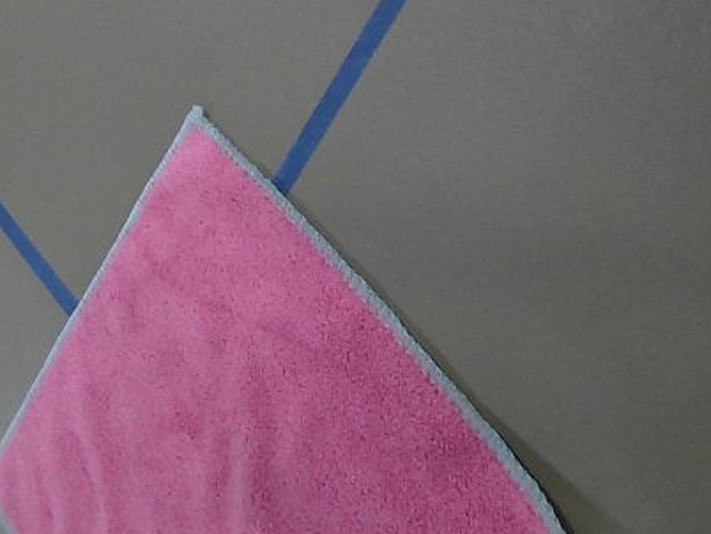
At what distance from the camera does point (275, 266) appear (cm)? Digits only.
32.8

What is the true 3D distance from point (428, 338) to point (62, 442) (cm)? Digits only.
21.1

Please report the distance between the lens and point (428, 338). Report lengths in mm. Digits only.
290

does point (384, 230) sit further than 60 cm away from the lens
No

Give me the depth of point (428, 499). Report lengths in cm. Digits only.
28.5

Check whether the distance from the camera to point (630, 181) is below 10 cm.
No

